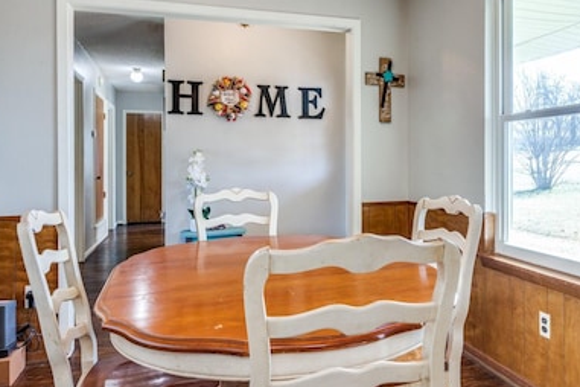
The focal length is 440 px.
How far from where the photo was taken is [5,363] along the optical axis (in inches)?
101

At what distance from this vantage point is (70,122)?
114 inches

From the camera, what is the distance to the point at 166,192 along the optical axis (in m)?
4.08

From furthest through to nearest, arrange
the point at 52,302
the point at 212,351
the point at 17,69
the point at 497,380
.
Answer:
the point at 17,69 → the point at 497,380 → the point at 52,302 → the point at 212,351

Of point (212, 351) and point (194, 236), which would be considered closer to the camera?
point (212, 351)

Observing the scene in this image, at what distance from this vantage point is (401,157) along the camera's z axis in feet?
10.9

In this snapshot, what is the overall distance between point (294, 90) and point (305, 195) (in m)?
1.00

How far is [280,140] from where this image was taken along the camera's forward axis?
4.11 metres

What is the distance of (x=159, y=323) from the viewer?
48.0 inches

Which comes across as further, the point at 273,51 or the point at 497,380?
the point at 273,51

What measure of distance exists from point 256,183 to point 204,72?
110 centimetres

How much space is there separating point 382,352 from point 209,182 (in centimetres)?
309

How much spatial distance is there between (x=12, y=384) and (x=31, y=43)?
1904mm

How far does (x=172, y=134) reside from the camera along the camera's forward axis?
13.0ft

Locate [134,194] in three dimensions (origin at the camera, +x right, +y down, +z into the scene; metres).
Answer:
(-2.76, -0.03, 8.46)

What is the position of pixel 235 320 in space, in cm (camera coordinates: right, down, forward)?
(-13, 33, 121)

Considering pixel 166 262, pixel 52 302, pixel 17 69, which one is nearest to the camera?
pixel 52 302

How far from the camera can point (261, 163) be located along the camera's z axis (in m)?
4.11

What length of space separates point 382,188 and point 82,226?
12.2 feet

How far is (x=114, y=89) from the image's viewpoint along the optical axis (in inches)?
317

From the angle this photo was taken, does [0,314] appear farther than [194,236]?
No

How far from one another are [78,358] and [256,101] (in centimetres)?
236

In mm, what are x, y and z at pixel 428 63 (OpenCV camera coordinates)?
(986, -925, 2942)
